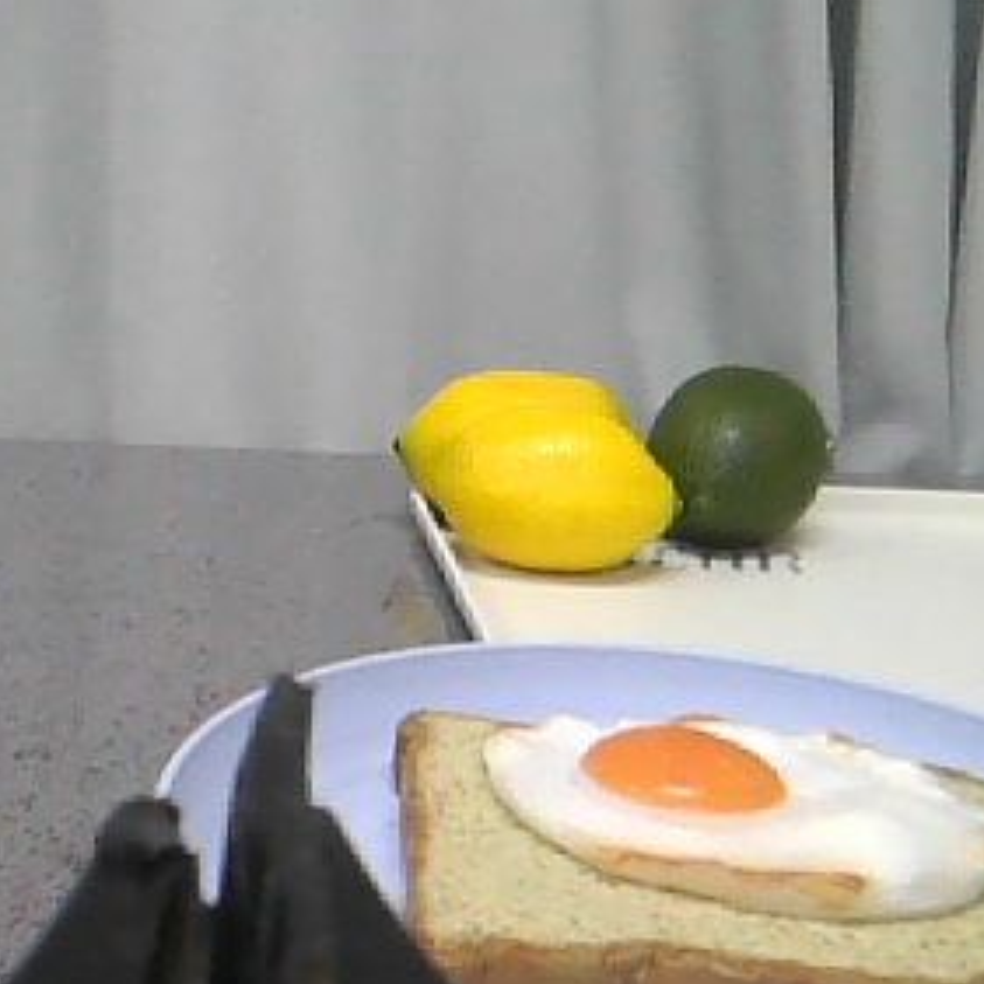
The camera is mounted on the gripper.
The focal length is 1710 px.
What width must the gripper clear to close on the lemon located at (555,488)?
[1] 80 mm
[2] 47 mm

1

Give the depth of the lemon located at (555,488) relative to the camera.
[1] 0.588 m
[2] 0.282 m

1

